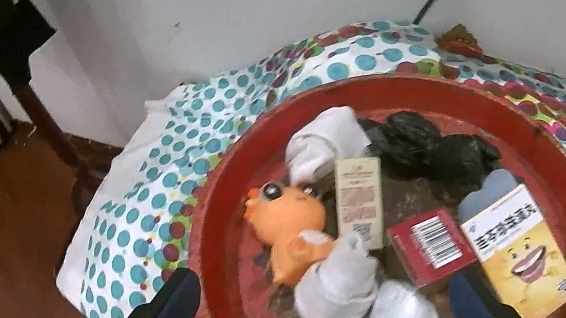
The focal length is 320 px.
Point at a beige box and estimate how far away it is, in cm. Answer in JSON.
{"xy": [358, 201], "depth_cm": 20.9}
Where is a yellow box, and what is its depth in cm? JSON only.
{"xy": [516, 250], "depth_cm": 17.0}
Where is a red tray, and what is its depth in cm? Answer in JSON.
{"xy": [553, 178], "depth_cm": 24.7}
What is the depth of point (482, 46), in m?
0.396
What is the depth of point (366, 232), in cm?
20.9
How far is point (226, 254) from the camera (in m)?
0.233
